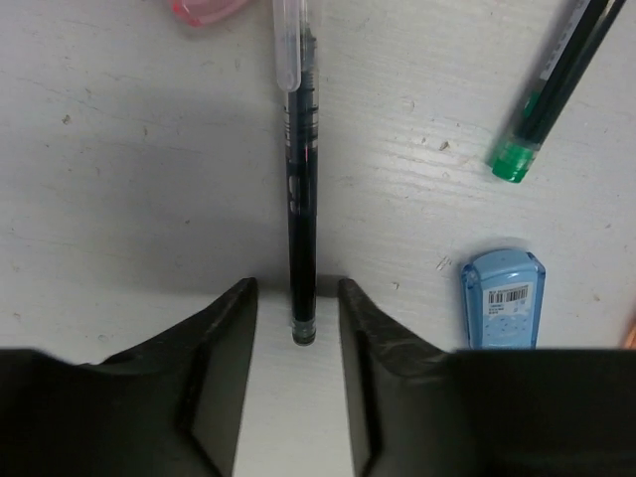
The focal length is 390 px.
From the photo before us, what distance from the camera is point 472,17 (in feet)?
0.333

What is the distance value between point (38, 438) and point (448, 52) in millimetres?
118

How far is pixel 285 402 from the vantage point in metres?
0.189

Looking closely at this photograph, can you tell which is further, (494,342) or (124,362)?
(494,342)

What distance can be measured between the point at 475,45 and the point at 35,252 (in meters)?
0.161

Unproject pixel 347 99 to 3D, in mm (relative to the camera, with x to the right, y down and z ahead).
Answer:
(11, -41, 113)

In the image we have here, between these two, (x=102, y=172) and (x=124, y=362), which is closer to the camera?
(x=124, y=362)

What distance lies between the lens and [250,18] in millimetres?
101

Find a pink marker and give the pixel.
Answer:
[204,10]

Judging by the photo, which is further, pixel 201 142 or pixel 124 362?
pixel 201 142

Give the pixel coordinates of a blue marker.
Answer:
(502, 298)

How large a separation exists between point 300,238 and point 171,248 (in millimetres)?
48

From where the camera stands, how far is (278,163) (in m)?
0.124

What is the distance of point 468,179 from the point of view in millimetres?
126

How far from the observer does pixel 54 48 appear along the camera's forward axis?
10.5 centimetres

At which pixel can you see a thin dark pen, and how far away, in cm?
[301, 199], 12.2 cm

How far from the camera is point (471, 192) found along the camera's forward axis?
12.9 centimetres

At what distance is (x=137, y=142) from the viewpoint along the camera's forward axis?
12.0 cm

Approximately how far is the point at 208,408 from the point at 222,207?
0.069m

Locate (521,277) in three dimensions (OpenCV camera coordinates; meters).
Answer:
(0.072, 0.012, 0.132)

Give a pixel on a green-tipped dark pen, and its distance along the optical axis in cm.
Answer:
(556,84), 10.5 cm
